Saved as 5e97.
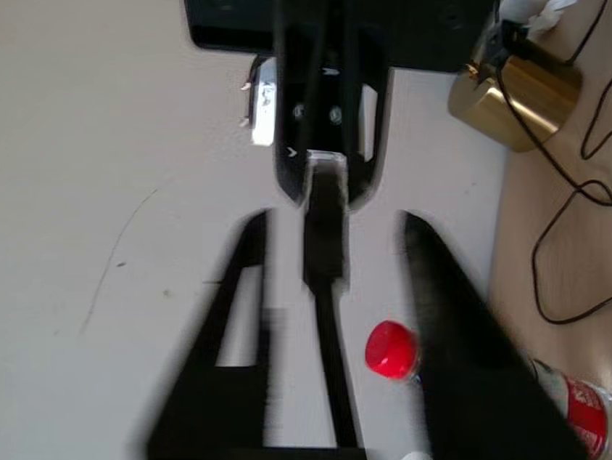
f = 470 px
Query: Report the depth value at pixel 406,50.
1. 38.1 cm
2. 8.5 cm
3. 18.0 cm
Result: 3.
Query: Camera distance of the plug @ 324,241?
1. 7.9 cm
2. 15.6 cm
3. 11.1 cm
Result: 3.
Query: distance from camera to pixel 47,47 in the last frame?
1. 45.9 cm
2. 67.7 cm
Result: 1.
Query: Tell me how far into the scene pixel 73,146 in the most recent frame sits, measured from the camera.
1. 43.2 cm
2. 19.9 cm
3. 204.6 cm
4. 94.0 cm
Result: 1.
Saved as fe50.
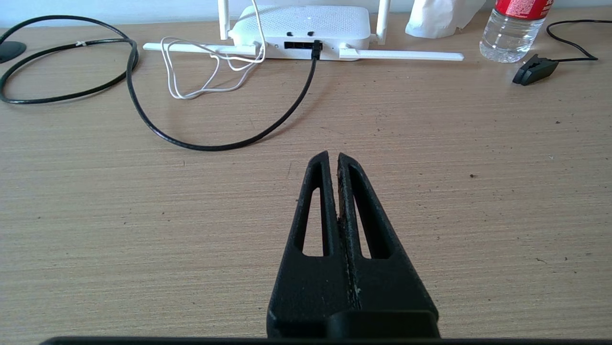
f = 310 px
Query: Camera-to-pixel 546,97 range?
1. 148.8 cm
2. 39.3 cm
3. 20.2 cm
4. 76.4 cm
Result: 2.
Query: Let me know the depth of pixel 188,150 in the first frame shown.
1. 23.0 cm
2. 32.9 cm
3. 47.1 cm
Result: 3.
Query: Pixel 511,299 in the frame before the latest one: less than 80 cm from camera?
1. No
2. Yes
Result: 2.
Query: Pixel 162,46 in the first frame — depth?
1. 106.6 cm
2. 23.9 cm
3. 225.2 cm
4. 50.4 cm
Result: 4.
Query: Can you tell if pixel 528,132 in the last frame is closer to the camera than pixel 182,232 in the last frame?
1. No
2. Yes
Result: 1.
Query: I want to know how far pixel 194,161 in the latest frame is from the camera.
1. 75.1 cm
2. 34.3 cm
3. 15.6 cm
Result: 2.
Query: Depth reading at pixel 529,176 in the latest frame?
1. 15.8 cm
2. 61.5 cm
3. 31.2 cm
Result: 3.
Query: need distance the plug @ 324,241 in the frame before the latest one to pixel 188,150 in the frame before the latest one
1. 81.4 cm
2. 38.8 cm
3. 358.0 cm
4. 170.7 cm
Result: 2.
